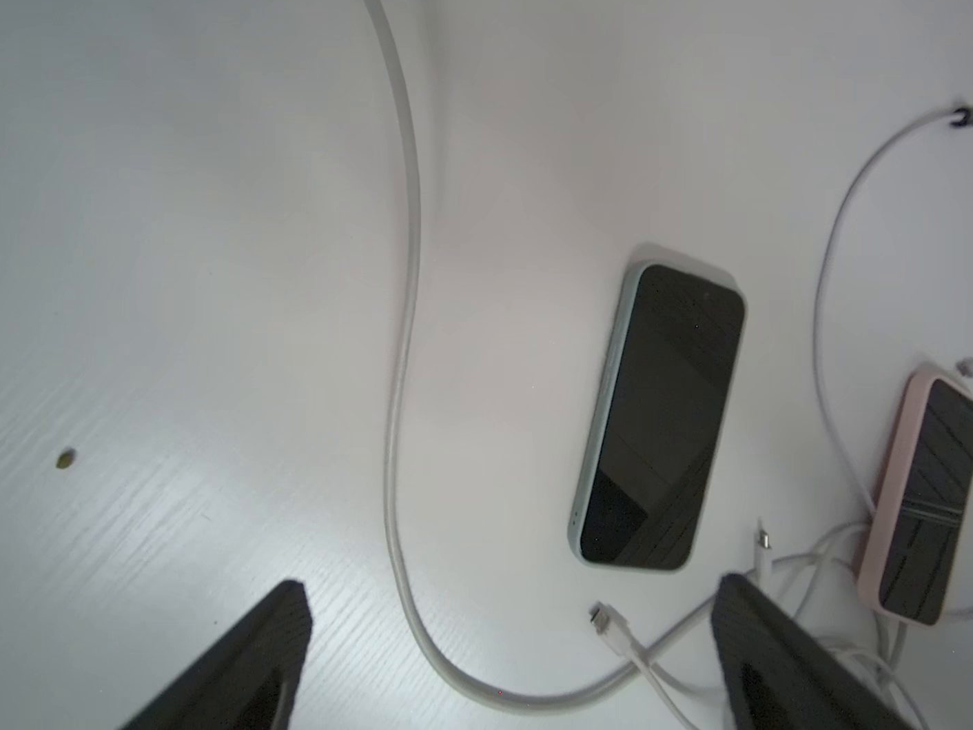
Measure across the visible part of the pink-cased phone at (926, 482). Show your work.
Actual span: about 15.4 cm
Edge pixels: (893, 616), (952, 379)
Span in the image = sqrt((952 - 893)^2 + (616 - 379)^2) = 244 px
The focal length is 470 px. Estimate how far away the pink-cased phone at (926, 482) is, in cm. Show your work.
Distance = focal length * actual span / span in the image = 470 * 15.4 / 244 = 29.7 cm
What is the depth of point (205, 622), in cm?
19.1
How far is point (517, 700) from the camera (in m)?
0.238
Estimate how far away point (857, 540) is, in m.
0.313
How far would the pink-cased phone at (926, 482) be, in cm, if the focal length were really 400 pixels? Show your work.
Distance = focal length * actual span / span in the image = 400 * 15.4 / 244 = 25.2 cm
